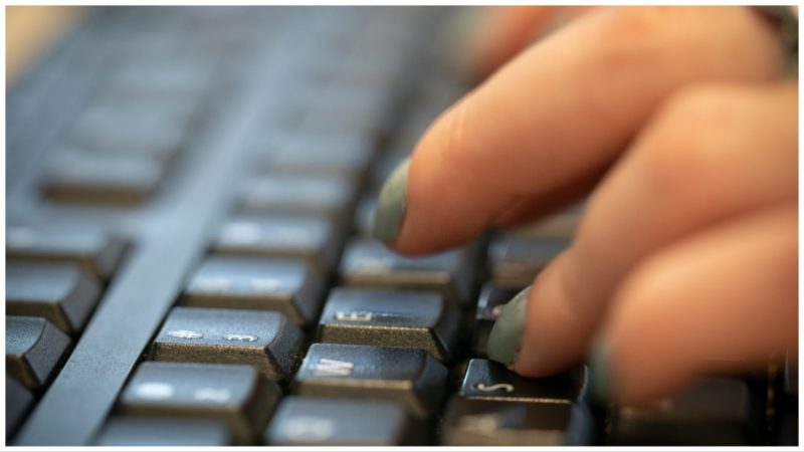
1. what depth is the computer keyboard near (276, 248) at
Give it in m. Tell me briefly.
That's 0.23m.
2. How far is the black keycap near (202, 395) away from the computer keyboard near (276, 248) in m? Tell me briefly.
It comes to 0.05m.
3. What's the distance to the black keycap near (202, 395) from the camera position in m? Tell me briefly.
Depth: 0.19m.
